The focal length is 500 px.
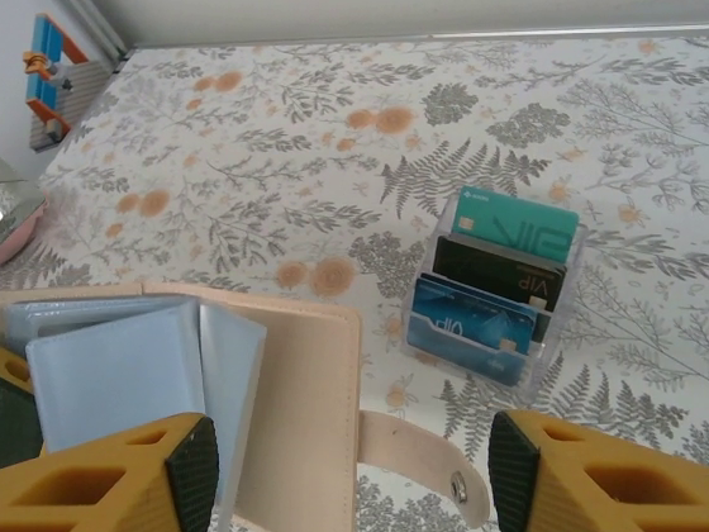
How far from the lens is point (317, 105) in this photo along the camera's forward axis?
1.921 feet

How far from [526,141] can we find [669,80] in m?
0.142

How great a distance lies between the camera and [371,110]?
1.817 ft

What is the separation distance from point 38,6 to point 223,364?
0.789 m

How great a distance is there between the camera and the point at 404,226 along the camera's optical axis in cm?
46.3

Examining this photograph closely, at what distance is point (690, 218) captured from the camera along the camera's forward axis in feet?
1.274

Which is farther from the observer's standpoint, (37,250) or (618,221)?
(37,250)

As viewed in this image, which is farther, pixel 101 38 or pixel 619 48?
pixel 101 38

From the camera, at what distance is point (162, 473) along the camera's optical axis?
7.1 cm

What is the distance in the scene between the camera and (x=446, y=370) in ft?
1.264

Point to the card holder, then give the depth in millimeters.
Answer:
(293, 395), 206 millimeters

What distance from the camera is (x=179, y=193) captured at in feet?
1.902

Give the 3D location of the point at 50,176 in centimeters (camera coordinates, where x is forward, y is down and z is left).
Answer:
(67.6, -12.3, 41.9)

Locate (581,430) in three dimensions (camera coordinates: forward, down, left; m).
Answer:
(0.082, 0.027, -0.037)

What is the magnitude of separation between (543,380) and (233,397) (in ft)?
0.809

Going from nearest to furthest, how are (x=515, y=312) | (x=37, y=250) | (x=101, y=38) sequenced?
(x=515, y=312) < (x=37, y=250) < (x=101, y=38)

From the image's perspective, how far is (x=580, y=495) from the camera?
0.205ft

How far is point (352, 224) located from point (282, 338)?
28.5 cm
